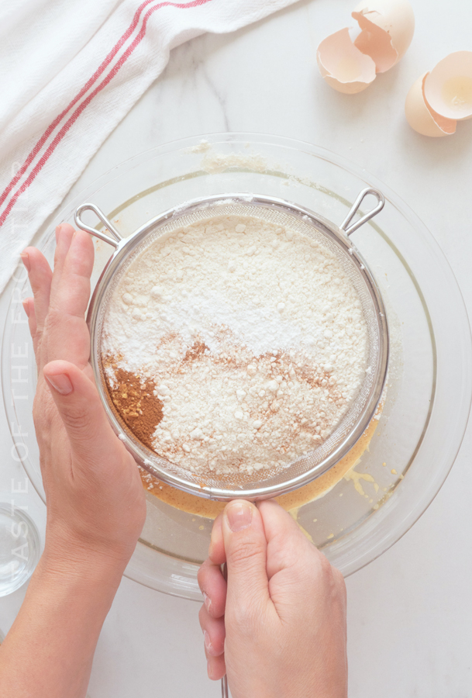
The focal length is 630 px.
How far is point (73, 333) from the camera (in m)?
0.352
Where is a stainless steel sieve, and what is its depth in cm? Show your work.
Position in the image: (349, 267)
Endpoints: (203, 200), (301, 486)
Size in pixels = sqrt((301 - 203)^2 + (486 - 200)^2) = 302 px
Actual size ≈ 17.3 cm
Distance from the camera = focal length * actual size / size in pixels = 630 * 17.3 / 302 = 36.1 cm
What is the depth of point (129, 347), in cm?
35.2
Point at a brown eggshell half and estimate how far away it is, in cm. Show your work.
Position in the image: (344, 63)
Endpoints: (325, 38), (363, 89)
Size in pixels = sqrt((363 - 325)^2 + (89 - 38)^2) = 64 px
Actual size ≈ 4.1 cm
Distance from the camera = focal length * actual size / size in pixels = 630 * 4.1 / 64 = 40.4 cm
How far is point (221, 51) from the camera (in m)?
0.416
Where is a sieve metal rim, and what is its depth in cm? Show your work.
Position in the image: (202, 204)
Endpoints: (211, 197), (265, 497)
Size in pixels = sqrt((265 - 211)^2 + (497 - 197)^2) = 305 px
Actual size ≈ 17.3 cm
Distance from the camera = focal length * actual size / size in pixels = 630 * 17.3 / 305 = 35.7 cm
